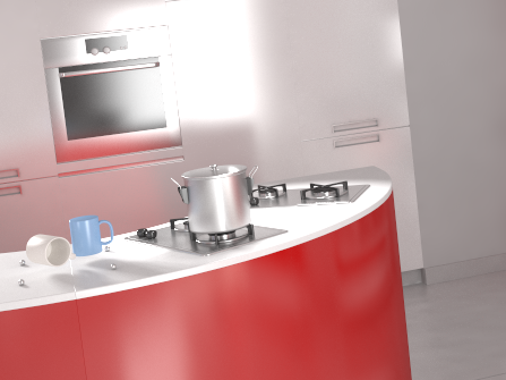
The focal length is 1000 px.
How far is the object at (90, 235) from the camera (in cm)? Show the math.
Endpoints: (70, 235), (112, 235)
Real size: about 11.9 cm
Apparent size = 112 - 70 = 42 px
Depth = focal length * real size / apparent size = 1000 * 11.9 / 42 = 283.3 cm
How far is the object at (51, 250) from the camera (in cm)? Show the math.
Endpoints: (25, 247), (72, 253)
Real size: about 12.9 cm
Apparent size = sqrt((72 - 25)^2 + (253 - 247)^2) = 47 px
Depth = focal length * real size / apparent size = 1000 * 12.9 / 47 = 274.5 cm
